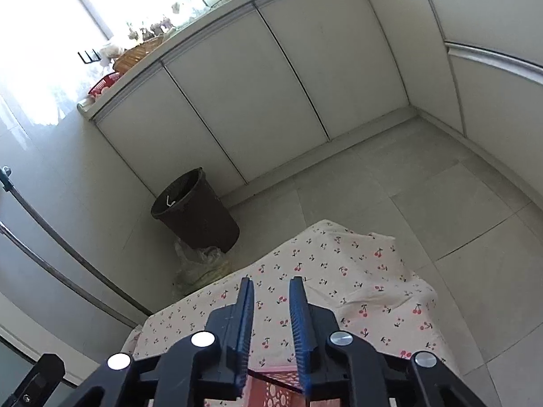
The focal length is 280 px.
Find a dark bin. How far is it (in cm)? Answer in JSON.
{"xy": [189, 207], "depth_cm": 92.5}
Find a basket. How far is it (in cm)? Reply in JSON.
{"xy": [145, 48], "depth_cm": 89.7}
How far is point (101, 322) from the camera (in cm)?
65.0
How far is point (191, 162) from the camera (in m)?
1.12
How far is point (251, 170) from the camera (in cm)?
117.4
